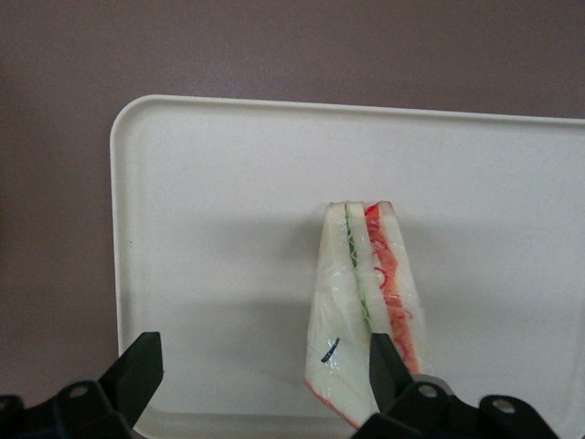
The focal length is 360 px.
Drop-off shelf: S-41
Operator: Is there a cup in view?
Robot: No, there isn't.
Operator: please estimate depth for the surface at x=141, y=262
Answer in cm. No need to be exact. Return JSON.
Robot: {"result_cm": 27}
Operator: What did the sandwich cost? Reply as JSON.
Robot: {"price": null, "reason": "can't tell from the photo"}
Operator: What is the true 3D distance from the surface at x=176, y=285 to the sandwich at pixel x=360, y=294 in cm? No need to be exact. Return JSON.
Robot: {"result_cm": 15}
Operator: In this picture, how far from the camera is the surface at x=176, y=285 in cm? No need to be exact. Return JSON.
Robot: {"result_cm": 27}
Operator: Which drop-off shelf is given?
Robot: The drop-off shelf is S-41.
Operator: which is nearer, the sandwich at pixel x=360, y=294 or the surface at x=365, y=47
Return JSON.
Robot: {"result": "sandwich at pixel x=360, y=294"}
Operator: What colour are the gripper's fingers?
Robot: The gripper's fingers are black.
